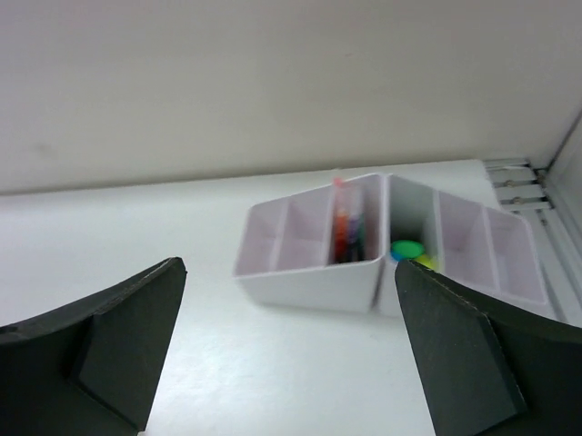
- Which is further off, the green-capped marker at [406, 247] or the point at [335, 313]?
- I think the point at [335, 313].
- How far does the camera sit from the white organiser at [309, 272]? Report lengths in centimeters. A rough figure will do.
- It's 32 cm away.
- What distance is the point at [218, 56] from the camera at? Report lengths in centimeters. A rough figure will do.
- Roughly 38 cm from the viewpoint.
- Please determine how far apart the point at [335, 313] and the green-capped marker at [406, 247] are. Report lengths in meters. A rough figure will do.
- It comes to 0.11 m.
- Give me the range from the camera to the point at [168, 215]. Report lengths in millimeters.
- Looks like 508 mm.
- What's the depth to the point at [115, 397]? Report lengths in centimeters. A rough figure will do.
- 9 cm from the camera.
